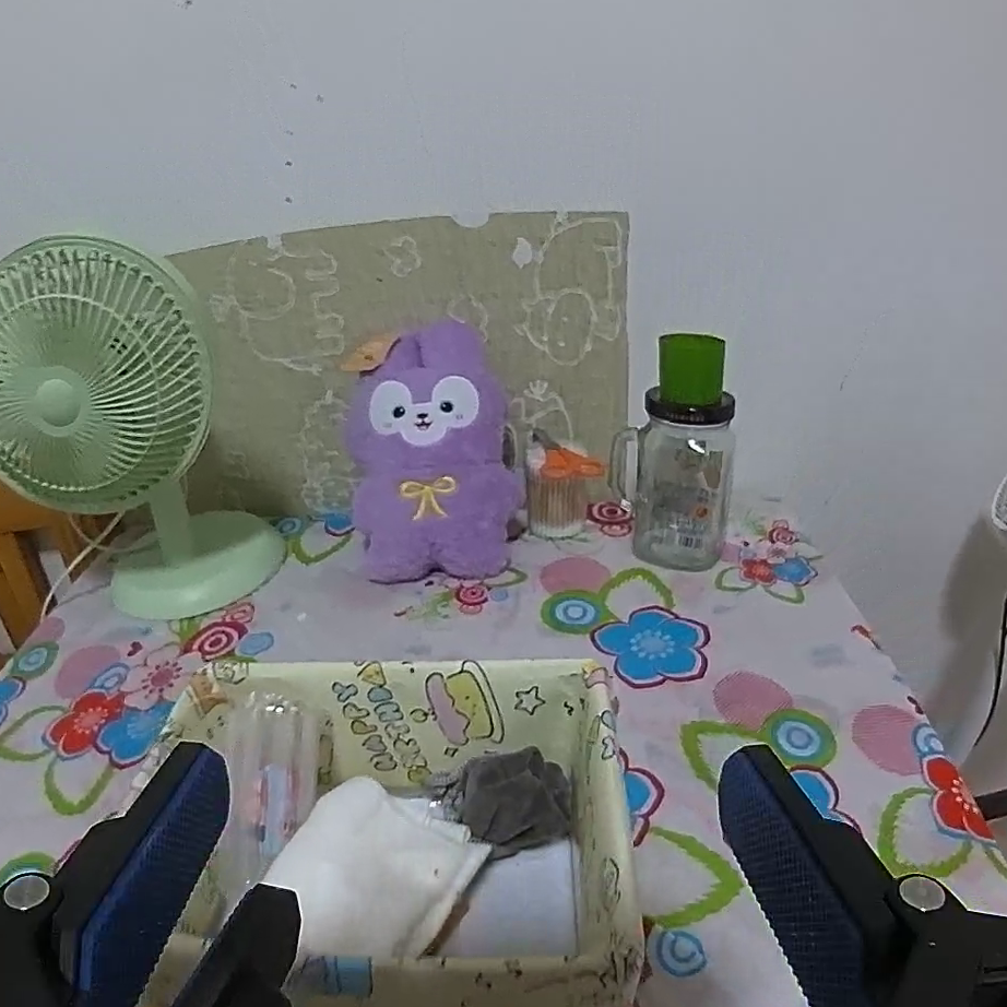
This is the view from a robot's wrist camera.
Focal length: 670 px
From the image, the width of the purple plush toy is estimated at 12.4 cm.
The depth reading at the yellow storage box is 17.2 cm.
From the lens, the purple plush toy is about 52.4 cm away.
